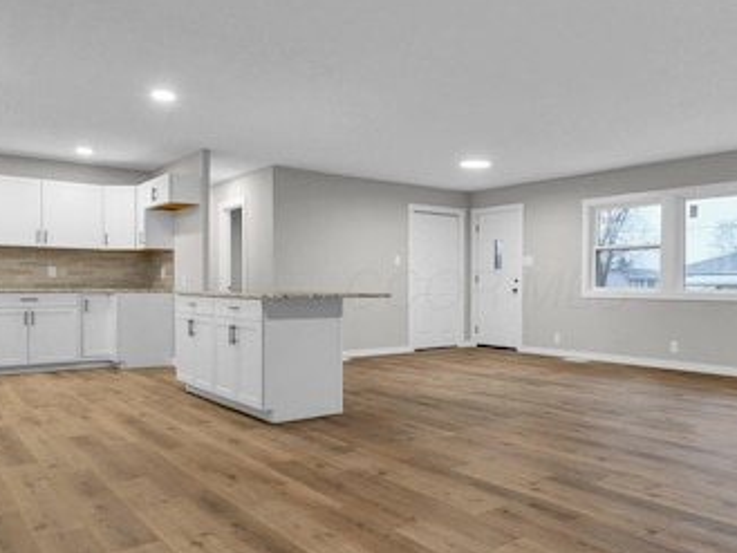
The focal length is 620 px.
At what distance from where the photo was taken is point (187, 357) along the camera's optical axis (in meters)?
5.68

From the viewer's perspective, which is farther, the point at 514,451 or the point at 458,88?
the point at 458,88

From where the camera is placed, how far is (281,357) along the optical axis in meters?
4.44

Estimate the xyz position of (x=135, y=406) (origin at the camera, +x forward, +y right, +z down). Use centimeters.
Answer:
(518, -171, 100)

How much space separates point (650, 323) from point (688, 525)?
196 inches

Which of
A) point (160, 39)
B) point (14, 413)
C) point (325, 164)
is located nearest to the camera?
point (160, 39)

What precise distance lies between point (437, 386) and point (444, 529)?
135 inches

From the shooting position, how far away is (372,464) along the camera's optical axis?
3.30 m

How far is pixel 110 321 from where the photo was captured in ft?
25.0

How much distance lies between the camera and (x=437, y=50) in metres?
3.88

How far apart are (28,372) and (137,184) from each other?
8.19 feet

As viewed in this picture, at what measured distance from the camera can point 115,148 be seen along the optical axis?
7.35m

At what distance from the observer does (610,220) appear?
24.3ft

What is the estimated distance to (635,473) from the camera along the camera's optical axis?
290 cm

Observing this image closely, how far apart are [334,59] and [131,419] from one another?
9.25ft

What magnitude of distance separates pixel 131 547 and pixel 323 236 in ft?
19.8

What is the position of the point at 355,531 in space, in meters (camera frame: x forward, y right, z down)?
(2.41, -0.03, 0.98)

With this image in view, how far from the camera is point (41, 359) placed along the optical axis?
737cm

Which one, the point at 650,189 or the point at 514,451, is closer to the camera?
the point at 514,451

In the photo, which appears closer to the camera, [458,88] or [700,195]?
[458,88]

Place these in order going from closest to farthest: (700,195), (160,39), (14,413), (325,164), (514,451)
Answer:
(514,451)
(160,39)
(14,413)
(700,195)
(325,164)

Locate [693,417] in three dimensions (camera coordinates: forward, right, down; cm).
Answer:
(406, 232, 101)

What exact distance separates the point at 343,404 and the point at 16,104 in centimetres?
360
